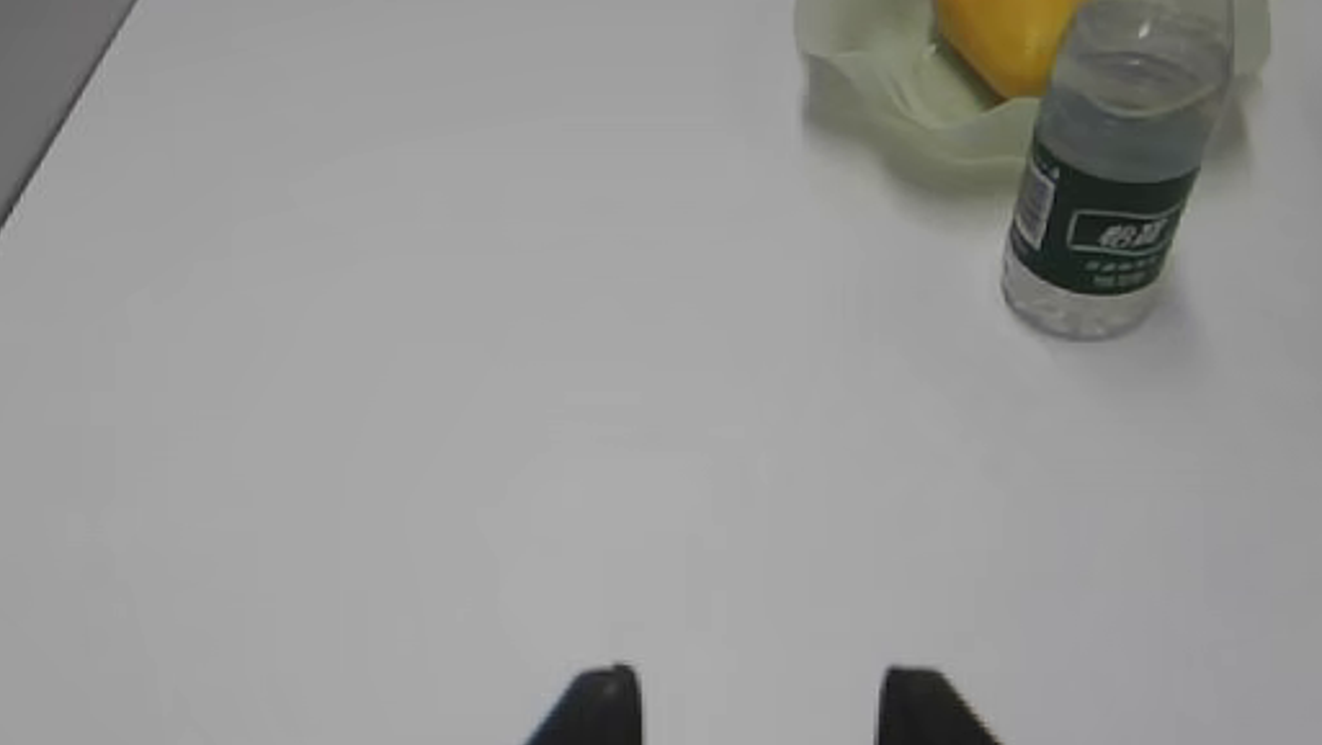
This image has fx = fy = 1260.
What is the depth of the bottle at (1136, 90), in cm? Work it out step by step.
Actual size ~ 5.5 cm
Edge pixels: (1055, 62), (1218, 118)
Apparent size = sqrt((1218 - 1055)**2 + (118 - 62)**2) = 172 px
Depth = focal length * actual size / apparent size = 1260 * 5.5 / 172 = 40.3 cm
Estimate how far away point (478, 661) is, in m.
0.384
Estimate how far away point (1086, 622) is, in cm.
39.4
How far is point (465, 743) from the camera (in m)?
0.366
